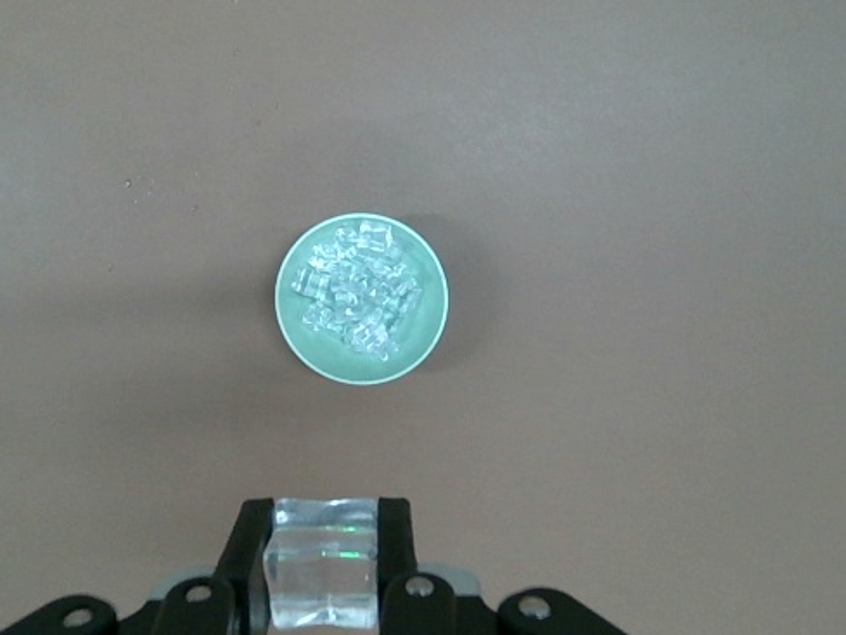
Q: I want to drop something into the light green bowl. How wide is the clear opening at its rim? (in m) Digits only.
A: 0.126
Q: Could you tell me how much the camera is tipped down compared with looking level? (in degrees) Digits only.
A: 79
